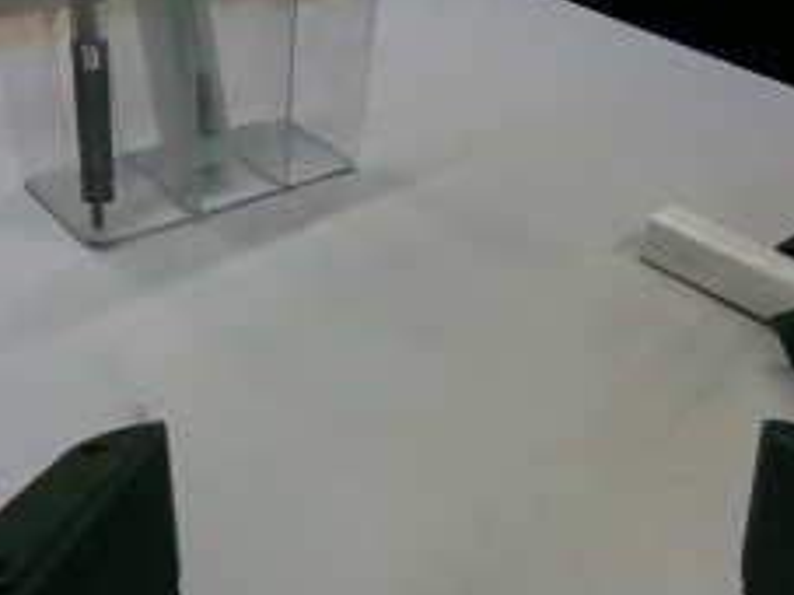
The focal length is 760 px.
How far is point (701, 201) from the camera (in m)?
0.364
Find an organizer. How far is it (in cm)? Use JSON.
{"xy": [183, 92], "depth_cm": 25.1}
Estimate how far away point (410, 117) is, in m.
0.389
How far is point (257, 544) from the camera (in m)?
0.188
